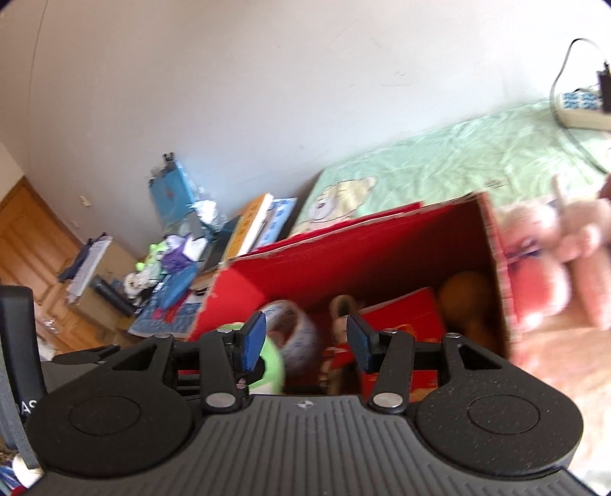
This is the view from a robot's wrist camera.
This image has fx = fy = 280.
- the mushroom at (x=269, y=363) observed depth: 234 millimeters
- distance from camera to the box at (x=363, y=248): 264 millimeters
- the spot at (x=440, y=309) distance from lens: 238 millimeters
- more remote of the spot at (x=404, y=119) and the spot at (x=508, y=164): the spot at (x=404, y=119)
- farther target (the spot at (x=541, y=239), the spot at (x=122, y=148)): the spot at (x=122, y=148)
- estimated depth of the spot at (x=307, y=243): 282 millimeters
